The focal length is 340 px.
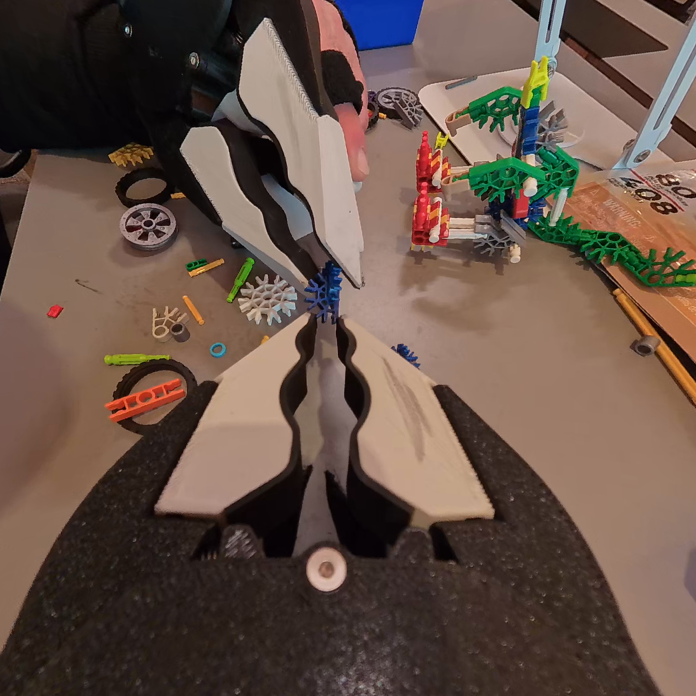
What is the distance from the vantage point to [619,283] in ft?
0.777

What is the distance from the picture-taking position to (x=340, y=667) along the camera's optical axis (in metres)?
0.041

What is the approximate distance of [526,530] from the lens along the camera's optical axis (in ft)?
0.204

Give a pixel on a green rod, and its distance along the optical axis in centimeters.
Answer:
(240, 278), 22.7 centimeters

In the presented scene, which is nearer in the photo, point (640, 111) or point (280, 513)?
point (280, 513)

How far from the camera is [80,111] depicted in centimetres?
26.8

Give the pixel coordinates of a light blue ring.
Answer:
(217,349)

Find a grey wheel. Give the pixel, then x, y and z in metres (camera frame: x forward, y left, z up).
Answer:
[148,227], at (0.241, 0.148, 0.089)

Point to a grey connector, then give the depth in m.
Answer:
(164,324), 0.206 m

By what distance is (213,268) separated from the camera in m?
0.236

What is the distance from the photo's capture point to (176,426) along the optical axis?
0.078 m

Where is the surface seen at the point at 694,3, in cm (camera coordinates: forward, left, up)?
(170.5, -160.8, 160.8)

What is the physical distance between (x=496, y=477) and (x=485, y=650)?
0.033 m

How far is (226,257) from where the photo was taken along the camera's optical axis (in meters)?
0.242

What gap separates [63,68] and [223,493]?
1.182ft

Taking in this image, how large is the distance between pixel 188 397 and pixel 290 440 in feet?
0.107

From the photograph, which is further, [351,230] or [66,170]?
[66,170]

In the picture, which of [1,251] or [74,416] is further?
[1,251]

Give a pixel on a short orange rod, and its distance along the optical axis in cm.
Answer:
[193,310], 21.4 cm

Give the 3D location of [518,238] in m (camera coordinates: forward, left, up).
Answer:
(0.229, -0.111, 0.072)

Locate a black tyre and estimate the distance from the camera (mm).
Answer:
[131,380], 186 mm

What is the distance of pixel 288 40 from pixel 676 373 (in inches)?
10.38

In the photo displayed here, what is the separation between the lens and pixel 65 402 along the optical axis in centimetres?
18.3
